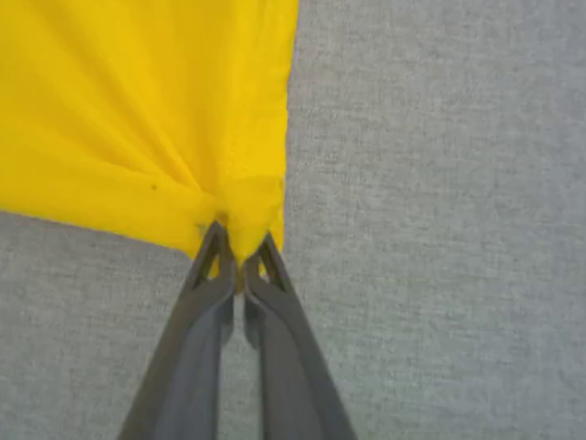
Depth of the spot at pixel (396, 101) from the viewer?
14.7 cm

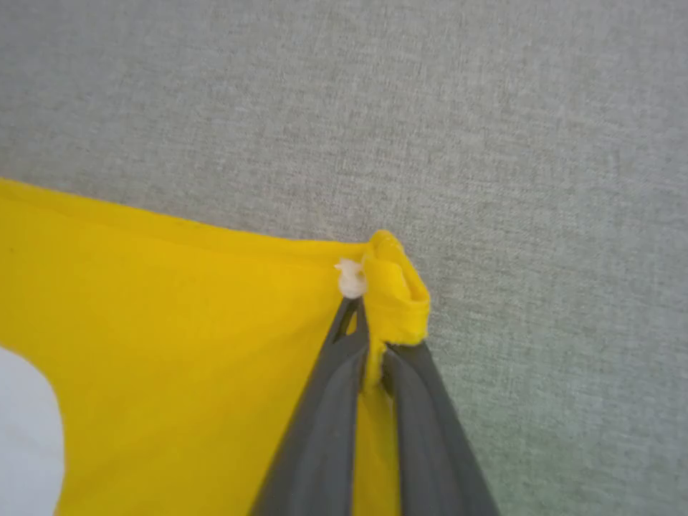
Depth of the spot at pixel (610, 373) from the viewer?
9.8 cm

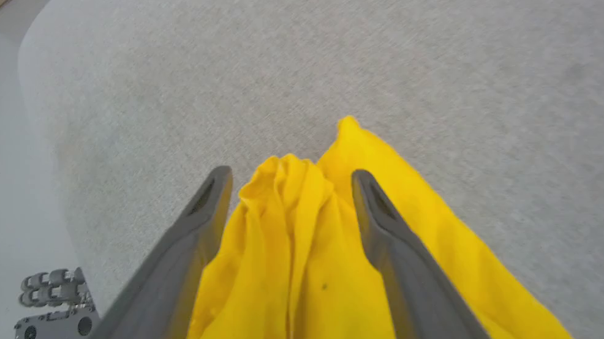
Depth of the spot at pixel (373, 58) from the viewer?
19.8 cm

